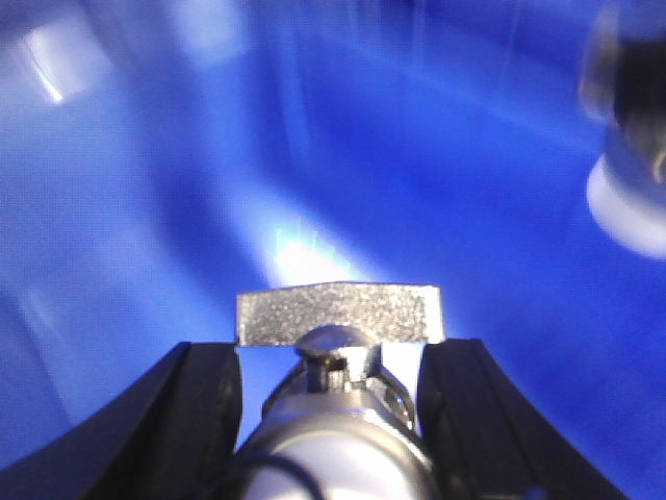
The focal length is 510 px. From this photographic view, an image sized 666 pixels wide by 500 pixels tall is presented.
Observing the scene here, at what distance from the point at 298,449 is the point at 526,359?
0.932 feet

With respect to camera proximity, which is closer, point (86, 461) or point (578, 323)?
point (86, 461)

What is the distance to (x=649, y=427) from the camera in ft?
0.986

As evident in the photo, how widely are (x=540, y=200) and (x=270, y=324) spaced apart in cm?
27.4

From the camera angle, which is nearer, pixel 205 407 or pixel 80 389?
pixel 205 407

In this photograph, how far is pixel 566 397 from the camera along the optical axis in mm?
305

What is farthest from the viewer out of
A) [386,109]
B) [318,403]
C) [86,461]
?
[386,109]

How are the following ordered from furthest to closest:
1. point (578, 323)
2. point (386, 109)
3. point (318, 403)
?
point (386, 109) > point (578, 323) > point (318, 403)

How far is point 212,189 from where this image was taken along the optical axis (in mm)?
432

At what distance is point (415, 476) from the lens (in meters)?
0.079

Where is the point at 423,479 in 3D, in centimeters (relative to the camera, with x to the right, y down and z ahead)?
(1.6, 3.9, 8.0)

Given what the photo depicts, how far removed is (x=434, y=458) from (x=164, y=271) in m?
0.356

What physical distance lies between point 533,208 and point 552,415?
0.130m

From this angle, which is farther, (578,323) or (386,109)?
(386,109)

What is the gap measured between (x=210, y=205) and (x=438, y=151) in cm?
19.1

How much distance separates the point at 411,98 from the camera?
1.229ft

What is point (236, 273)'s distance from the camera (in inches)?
16.19

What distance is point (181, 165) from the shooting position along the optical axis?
41.1 cm

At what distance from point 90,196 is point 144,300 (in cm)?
8.7

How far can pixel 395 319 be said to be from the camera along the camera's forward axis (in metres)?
0.108

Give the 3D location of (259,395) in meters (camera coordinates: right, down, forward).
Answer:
(-0.047, 0.128, 0.392)

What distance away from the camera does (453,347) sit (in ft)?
0.334

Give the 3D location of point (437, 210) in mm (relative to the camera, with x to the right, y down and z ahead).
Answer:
(91, -12, 399)
